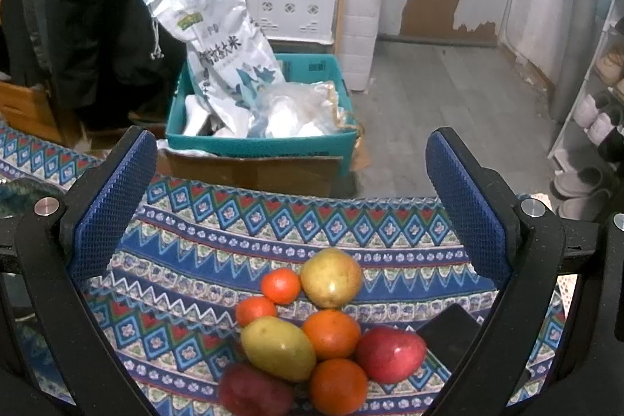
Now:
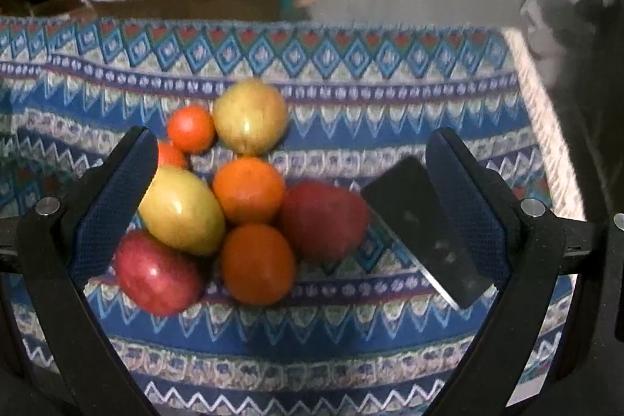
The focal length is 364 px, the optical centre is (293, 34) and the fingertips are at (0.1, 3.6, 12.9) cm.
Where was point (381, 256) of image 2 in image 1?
[429, 378]
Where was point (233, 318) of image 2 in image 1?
out of view
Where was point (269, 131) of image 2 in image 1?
[350, 292]
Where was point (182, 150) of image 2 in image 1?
[273, 301]
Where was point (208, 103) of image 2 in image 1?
[291, 264]
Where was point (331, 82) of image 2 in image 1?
[392, 249]
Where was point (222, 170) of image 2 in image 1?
[310, 319]
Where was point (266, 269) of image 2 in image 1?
[349, 392]
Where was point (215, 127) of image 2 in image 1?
[303, 286]
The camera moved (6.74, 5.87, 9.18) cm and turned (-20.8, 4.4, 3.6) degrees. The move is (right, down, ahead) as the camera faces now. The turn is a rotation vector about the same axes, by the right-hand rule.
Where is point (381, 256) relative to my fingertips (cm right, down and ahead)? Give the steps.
In image 1: (429, 378)
Lens distortion: too large to triangulate
Estimated depth ≈ 27.2 cm
Right of the camera ≈ 7.8 cm
Down from the camera ≈ 19.7 cm
From the fingertips = (right, down, depth) - fingertips = (7.8, 19.7, 27.2) - (0.1, 3.6, 12.9) = (7.7, 16.1, 14.3) cm
Between the fingers? no
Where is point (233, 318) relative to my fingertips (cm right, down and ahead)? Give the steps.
In image 1: out of view, so can't triangulate
Estimated depth ≈ 22.4 cm
Right of the camera ≈ -4.8 cm
Down from the camera ≈ 22.9 cm
From the fingertips = (right, down, depth) - fingertips = (-4.8, 22.9, 22.4) - (0.1, 3.6, 12.9) = (-4.9, 19.3, 9.5) cm
Between the fingers? no
